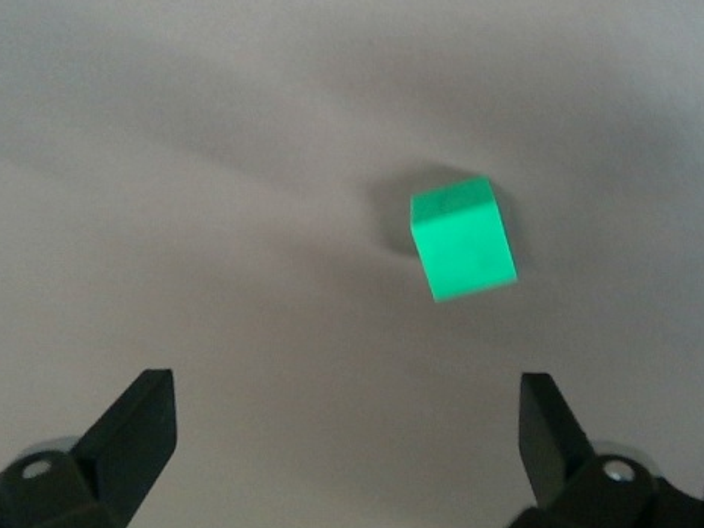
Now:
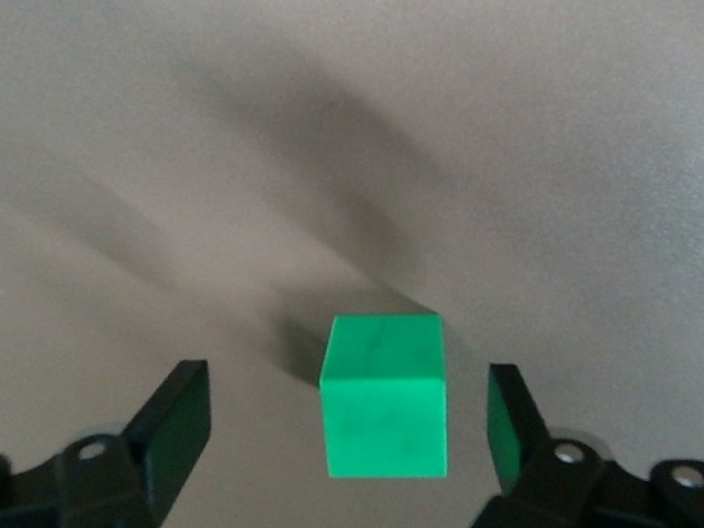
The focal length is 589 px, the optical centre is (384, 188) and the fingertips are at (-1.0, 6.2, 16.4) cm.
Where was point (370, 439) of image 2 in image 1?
[455, 259]
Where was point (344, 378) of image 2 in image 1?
[428, 220]
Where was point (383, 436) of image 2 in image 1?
[464, 255]
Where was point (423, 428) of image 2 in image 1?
[491, 246]
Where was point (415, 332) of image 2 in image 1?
[471, 188]
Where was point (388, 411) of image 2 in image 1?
[463, 238]
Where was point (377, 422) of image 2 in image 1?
[457, 246]
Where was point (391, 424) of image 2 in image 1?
[467, 245]
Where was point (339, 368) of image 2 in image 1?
[422, 215]
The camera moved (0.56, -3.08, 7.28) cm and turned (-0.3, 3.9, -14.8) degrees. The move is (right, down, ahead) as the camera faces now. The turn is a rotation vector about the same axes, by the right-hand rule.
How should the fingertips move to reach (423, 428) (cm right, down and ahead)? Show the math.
In image 1: (491, 246)
Lens distortion: small
With the camera's turn undone = (491, 246) rotated by (0.3, -3.9, 14.8) degrees = (433, 262)
Parallax in y = 262 − 428 = -166 px
Pixels from centre = 262 − 188 = 74 px
Depth = (focal length × move down − pixels from centre × move ahead) / parallax = (589 × (-3.08) − 74 × 7.28) / (-166) = (-1814.12 − 538.72) / (-166) = -2352.84 / (-166) = 14.2 cm
Right of the camera = (x − centre x) × depth / focal length = (423 − 384) × 14.2 / 589 = 0.9 cm
Down from the camera = (y − centre y) × depth / focal length = (428 − 188) × 14.2 / 589 = 5.8 cm
Offset = (right, down, depth) − fingertips = (0.9, 5.8, 14.2) − (-1.0, 6.2, 16.4) = (1.9, -0.4, -2.2) cm
If I closed now, would that point be between the fingertips? yes
